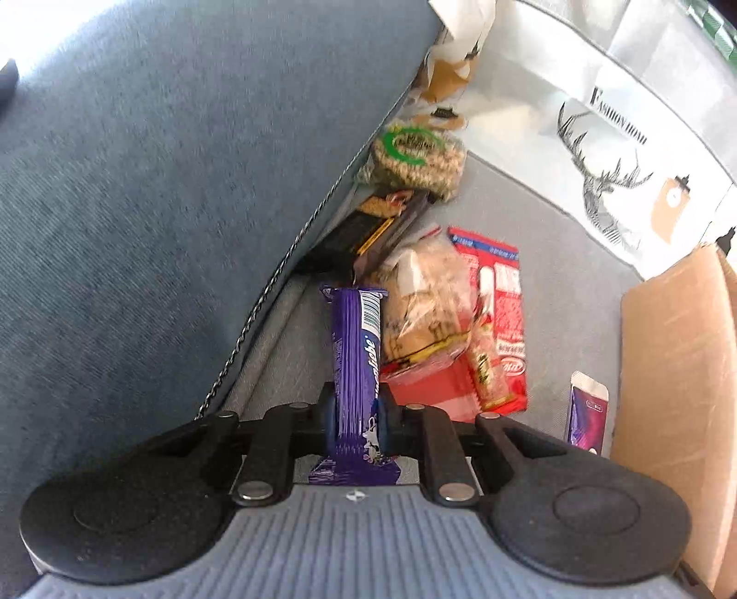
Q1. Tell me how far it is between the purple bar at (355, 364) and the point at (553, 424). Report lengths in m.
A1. Approximately 0.18 m

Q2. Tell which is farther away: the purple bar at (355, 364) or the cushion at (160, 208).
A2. The purple bar

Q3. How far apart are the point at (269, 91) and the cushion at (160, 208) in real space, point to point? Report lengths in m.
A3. Approximately 0.06 m

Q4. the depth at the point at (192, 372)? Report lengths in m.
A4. Approximately 0.12 m

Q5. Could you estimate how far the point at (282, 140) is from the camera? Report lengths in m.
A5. Approximately 0.12 m

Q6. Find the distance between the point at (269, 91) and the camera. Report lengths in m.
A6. Approximately 0.10 m

